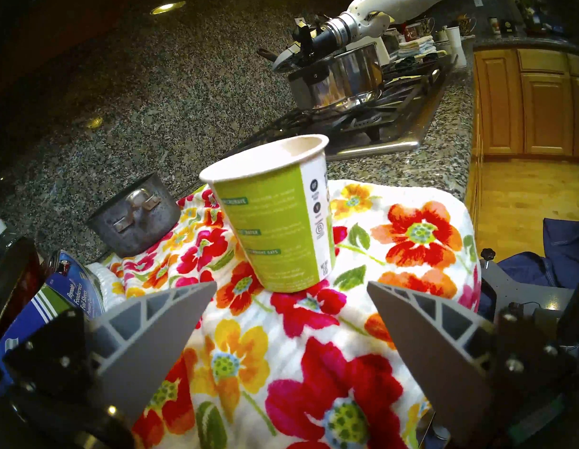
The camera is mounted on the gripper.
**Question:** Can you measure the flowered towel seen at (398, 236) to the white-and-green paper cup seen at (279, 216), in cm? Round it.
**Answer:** 10 centimeters

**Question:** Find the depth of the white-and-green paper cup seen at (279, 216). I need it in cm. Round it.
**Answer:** 13 centimeters

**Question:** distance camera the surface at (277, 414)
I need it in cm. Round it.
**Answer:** 11 centimeters

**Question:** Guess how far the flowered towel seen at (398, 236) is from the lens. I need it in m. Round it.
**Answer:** 0.18 meters

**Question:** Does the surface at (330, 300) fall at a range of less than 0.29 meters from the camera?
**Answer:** yes

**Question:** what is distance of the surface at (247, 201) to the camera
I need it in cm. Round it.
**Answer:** 13 centimeters

